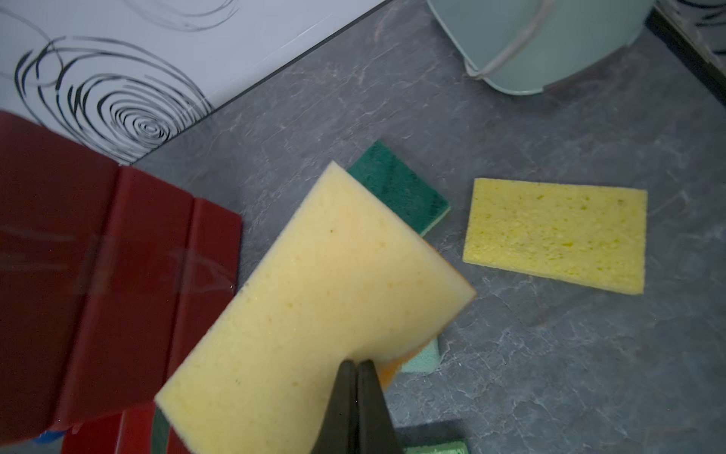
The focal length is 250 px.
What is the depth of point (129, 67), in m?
0.439
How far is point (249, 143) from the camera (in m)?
0.418
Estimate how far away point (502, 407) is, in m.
0.202
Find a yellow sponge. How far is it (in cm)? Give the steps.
Pixel: (565, 232)
Edge pixels: (552, 278), (565, 184)
Span in pixels = √((565 − 552)² + (278 − 184)²) = 95 px
Actual span ≈ 7.5 cm
Depth = focal length × actual span / span in pixels = 250 × 7.5 / 95 = 19.7 cm
